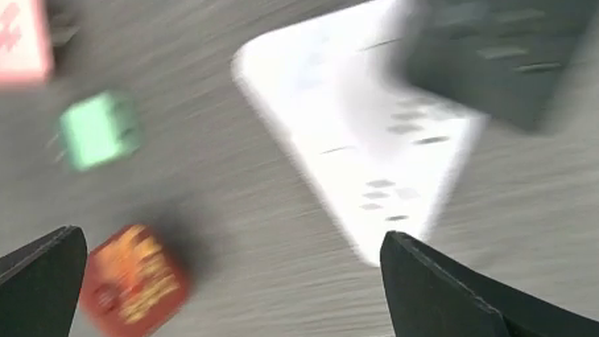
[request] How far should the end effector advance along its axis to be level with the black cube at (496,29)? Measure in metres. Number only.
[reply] 0.066
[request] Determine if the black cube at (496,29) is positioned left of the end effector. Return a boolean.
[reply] false
